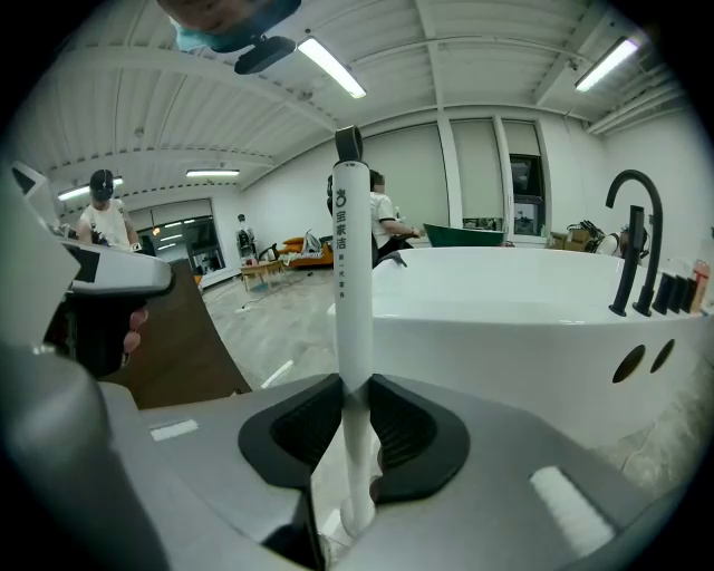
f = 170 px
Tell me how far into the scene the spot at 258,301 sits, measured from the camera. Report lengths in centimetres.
Looks like 209.9cm.
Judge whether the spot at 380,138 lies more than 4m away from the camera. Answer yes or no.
no
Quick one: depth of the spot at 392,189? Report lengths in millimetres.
I'd say 2843mm.
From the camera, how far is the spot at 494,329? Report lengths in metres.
Estimated at 0.197m.
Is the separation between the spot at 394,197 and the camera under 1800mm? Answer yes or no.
no
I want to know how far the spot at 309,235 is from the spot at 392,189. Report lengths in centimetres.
Approximately 184.1cm.
